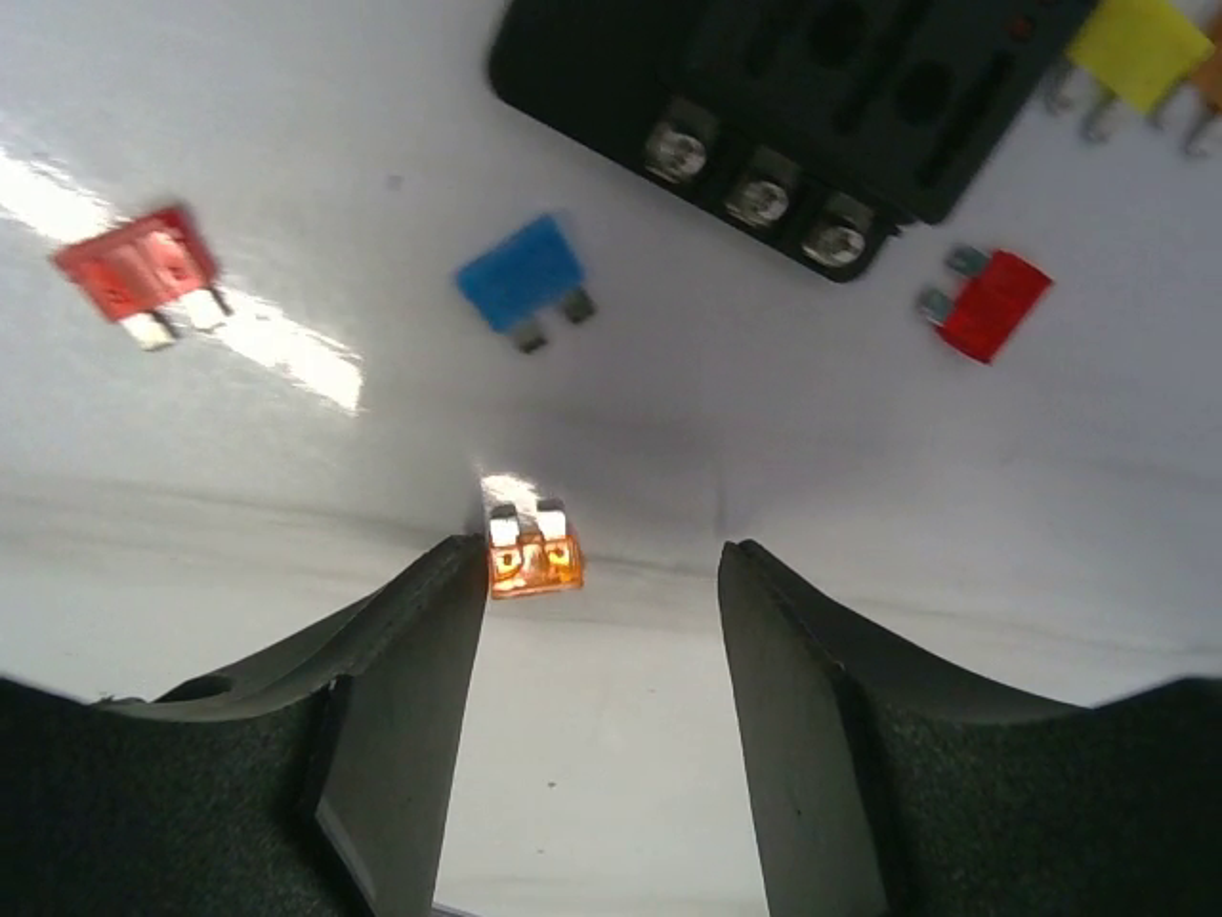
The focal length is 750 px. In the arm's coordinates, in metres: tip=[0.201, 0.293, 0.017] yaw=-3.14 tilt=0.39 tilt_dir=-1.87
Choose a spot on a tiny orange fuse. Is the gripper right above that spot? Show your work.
Tiny orange fuse: at (531, 554)
Where the gripper would land: (586, 543)
Offset right in the picture ≈ -0.011 m
Offset up in the picture ≈ 0.000 m
Picture right, in the arm's axes = (cos(yaw), sin(yaw)) = (cos(-3.14), sin(-3.14)) = (-1.000, -0.002)
Picture up, in the arm's axes = (-sin(yaw), cos(yaw)) = (0.002, -1.000)
Move = offset right * picture right + offset up * picture up = -0.011 * (-1.000, -0.002) + 0.000 * (0.002, -1.000) = (0.011, 0.000) m
Target = tip + move = (0.201, 0.293) + (0.011, 0.000) = (0.212, 0.293) m
Distance to move = sqrt(0.011^2 + 0.000^2) = 0.011 m
Lined up (within 0.02 m)? 0.011 < 0.02, so yes
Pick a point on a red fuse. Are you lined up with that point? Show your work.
Red fuse: at (146, 266)
Where the gripper would land: (586, 543)
Offset right in the picture ≈ -0.067 m
Offset up in the picture ≈ 0.059 m
Picture right, in the arm's axes = (cos(yaw), sin(yaw)) = (cos(-3.14), sin(-3.14)) = (-1.000, -0.002)
Picture up, in the arm's axes = (-sin(yaw), cos(yaw)) = (0.002, -1.000)
Move = offset right * picture right + offset up * picture up = -0.067 * (-1.000, -0.002) + 0.059 * (0.002, -1.000) = (0.067, -0.059) m
Target = tip + move = (0.201, 0.293) + (0.067, -0.059) = (0.268, 0.234) m
Distance to move = sqrt(0.067^2 + (-0.059)^2) = 0.089 m
Lined up (within 0.02 m)? 0.089 >= 0.02, so no
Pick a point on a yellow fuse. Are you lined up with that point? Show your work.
Yellow fuse: at (1138, 46)
Where the gripper would land: (586, 543)
Offset right in the picture ≈ 0.089 m
Offset up in the picture ≈ 0.088 m
Picture right, in the arm's axes = (cos(yaw), sin(yaw)) = (cos(-3.14), sin(-3.14)) = (-1.000, -0.002)
Picture up, in the arm's axes = (-sin(yaw), cos(yaw)) = (0.002, -1.000)
Move = offset right * picture right + offset up * picture up = 0.089 * (-1.000, -0.002) + 0.088 * (0.002, -1.000) = (-0.089, -0.088) m
Target = tip + move = (0.201, 0.293) + (-0.089, -0.088) = (0.112, 0.205) m
Distance to move = sqrt((-0.089)^2 + (-0.088)^2) = 0.125 m
Lined up (within 0.02 m)? 0.125 >= 0.02, so no
